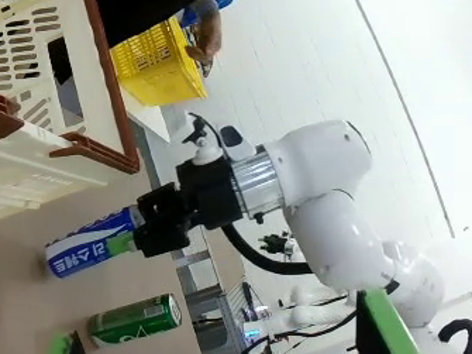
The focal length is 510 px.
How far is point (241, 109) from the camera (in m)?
5.077
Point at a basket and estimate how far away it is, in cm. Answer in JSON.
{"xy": [154, 69], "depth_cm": 155.9}
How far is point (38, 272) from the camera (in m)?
0.631
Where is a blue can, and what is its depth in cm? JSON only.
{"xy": [107, 239], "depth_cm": 61.1}
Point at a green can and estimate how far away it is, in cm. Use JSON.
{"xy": [145, 318], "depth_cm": 68.9}
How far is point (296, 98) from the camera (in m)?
4.907
